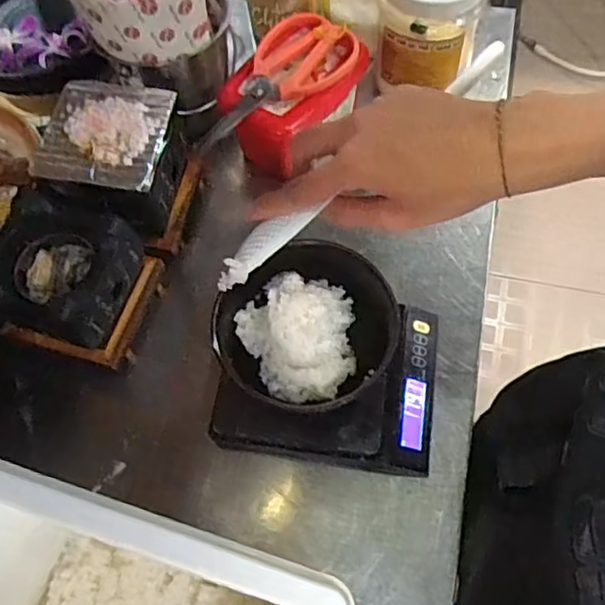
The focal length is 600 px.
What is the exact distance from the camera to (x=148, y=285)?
0.62 metres

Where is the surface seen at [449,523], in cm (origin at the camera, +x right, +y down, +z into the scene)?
(13.0, 19.6, 53.4)

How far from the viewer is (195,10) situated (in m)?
0.57

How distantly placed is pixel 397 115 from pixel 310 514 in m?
0.36

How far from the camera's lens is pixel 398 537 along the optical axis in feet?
1.75

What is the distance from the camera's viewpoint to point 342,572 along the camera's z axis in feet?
1.71

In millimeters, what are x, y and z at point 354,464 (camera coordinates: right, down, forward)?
(49, 150, 560)

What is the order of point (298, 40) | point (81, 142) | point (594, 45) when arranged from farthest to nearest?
point (594, 45) → point (298, 40) → point (81, 142)

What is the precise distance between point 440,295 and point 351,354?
0.14 metres

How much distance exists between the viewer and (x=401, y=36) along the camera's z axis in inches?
24.88

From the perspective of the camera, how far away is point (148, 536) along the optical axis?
35.8 centimetres

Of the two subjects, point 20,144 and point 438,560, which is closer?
point 438,560

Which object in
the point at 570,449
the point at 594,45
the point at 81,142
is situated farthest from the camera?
the point at 594,45

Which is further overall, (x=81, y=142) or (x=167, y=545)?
(x=81, y=142)

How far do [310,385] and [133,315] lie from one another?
215 millimetres

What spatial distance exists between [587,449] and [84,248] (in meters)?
0.47

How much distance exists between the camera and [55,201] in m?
0.58

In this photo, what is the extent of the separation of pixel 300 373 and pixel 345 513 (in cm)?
14.5

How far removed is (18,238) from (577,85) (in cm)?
166.8

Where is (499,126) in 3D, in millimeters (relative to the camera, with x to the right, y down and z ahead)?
(108, -96, 329)

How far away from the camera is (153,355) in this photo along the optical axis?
62.9 centimetres

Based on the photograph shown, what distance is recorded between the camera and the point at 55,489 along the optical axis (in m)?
0.37

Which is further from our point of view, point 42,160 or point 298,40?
point 298,40
